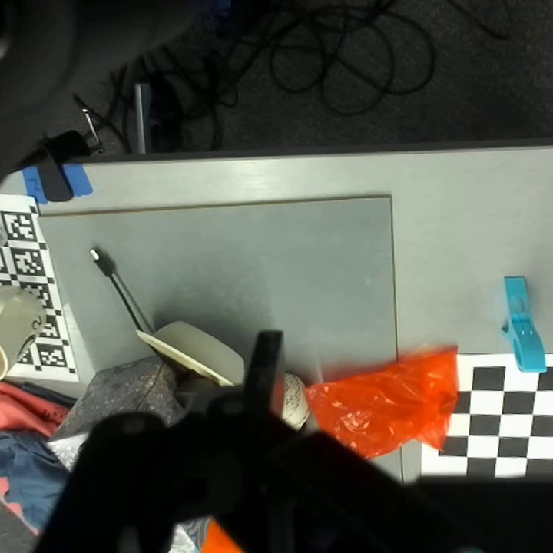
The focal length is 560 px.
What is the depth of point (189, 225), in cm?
66.4
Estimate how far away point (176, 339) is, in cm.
64.7
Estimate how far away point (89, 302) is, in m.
0.73
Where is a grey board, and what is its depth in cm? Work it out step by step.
Position in the image: (241, 269)
Opposite edges: (70, 304), (393, 287)
Span in the image = √((393 - 70)² + (304 - 287)²) = 323 px
Physical span ≈ 42.0 cm
Distance from the camera = focal length × physical span / span in the image = 560 × 42.0 / 323 = 72.8 cm
